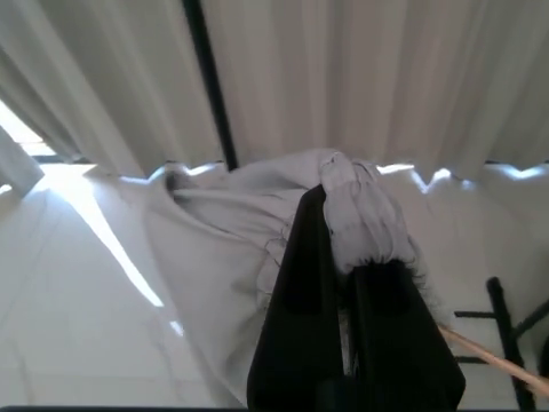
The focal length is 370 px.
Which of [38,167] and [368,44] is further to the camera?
[38,167]

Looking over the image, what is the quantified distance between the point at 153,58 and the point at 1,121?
2.425ft

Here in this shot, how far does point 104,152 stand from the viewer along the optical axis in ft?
5.365

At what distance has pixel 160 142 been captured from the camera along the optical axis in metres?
1.612

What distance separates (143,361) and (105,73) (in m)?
0.986

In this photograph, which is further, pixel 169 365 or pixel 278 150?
pixel 278 150

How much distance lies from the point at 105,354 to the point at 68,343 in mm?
147

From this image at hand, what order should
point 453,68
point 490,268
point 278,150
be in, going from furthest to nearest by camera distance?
1. point 278,150
2. point 490,268
3. point 453,68

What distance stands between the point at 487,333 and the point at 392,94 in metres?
0.855

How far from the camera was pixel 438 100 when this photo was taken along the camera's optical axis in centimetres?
124.8

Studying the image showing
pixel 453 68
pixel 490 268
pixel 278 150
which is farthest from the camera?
pixel 278 150

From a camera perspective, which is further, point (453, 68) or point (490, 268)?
point (490, 268)

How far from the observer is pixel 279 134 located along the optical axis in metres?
1.494

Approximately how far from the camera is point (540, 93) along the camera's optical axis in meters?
1.189

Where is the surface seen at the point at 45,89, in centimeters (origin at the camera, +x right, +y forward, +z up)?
(-82.2, 139.4, 41.9)

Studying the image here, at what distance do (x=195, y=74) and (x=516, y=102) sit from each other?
1.111m

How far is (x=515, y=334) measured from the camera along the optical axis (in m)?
1.052

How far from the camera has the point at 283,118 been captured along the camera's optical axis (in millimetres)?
1424

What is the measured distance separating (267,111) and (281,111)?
5.8 cm

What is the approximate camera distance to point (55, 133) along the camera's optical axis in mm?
1567

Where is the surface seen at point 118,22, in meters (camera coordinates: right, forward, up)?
(-0.479, 1.180, 0.568)

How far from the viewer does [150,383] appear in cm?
118.9

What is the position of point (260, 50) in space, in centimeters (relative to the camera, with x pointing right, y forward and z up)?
(-4.3, 121.3, 50.3)
